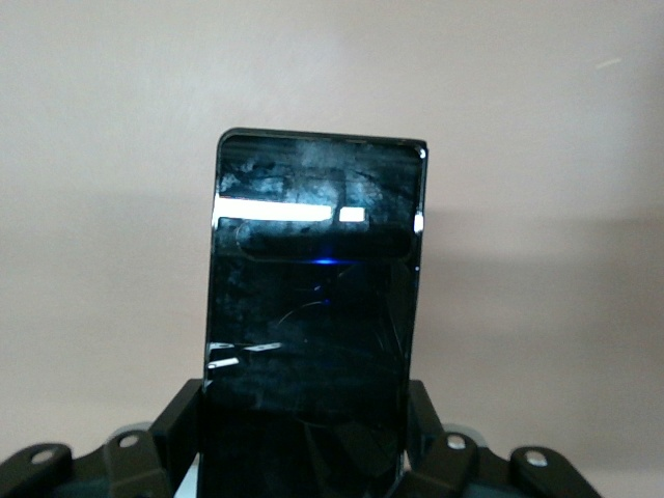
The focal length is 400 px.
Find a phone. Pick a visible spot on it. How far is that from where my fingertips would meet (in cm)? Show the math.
Where the fingertips would meet: at (308, 396), depth ≈ 16.4 cm
Phone: at (319, 218), depth ≈ 13.7 cm
Forward = object depth − fingertip depth = 13.7 − 16.4 = -2.7 cm
Right of the fingertips ≈ 0.5 cm
Down from the fingertips ≈ -7.1 cm
Distance = √(forward² + right² + down²) = √((-2.7)² + 0.5² + (-7.1)²) = 7.6 cm
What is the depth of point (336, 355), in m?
0.14
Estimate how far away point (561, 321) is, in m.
0.32
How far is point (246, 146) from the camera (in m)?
0.14
